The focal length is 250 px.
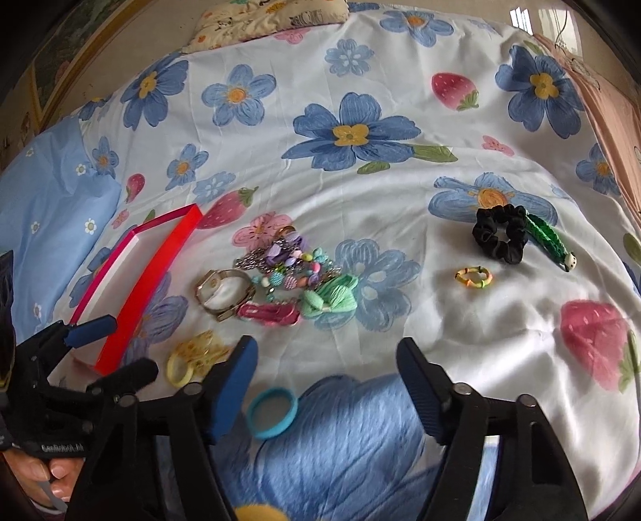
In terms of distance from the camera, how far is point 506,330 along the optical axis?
146mm

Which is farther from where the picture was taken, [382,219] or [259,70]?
[259,70]

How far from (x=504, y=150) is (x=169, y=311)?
64.1 cm

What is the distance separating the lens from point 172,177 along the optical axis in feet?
1.756

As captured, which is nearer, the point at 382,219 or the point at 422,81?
the point at 382,219

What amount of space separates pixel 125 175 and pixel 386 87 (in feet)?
2.696

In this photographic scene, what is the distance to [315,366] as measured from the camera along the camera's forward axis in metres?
0.167

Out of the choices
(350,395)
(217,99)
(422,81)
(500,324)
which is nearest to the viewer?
(350,395)

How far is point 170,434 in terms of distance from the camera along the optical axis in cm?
4.9

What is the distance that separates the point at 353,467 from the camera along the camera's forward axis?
108 mm

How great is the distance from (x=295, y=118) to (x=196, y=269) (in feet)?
1.360

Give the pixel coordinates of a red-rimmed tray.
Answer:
(152, 276)

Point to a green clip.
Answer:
(549, 240)

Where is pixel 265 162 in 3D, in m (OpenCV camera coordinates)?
(-0.127, -0.240, 0.476)

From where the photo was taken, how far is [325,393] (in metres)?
0.144

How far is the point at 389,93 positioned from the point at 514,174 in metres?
0.330

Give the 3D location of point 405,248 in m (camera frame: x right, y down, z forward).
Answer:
(0.080, -0.026, 0.235)

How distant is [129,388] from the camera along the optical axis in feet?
0.323

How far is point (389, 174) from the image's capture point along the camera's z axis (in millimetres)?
337

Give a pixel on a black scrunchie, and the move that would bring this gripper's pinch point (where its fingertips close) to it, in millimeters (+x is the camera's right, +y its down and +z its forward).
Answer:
(499, 235), offset (177, -77, 74)

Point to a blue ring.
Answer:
[272,412]
